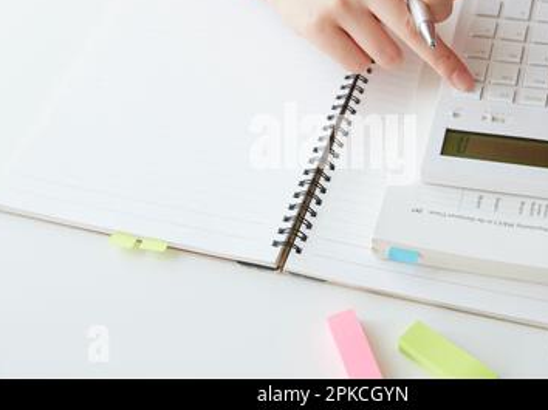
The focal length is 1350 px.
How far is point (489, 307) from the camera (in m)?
0.79
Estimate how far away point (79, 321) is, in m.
0.81
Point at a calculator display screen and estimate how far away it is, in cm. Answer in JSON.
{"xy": [525, 152], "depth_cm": 82.4}
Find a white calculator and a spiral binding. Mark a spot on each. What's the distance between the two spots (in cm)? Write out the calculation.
White calculator: at (537, 88), depth: about 85.2 cm
Spiral binding: at (319, 169), depth: about 85.4 cm
Offset across the image: about 14.6 cm
Depth offset = 85.4 - 85.2 = 0.2 cm
Total distance = sqrt(offset across the image^2 + depth offset^2) = sqrt(14.6^2 + 0.2^2) = 14.6 cm
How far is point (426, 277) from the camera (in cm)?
80.7
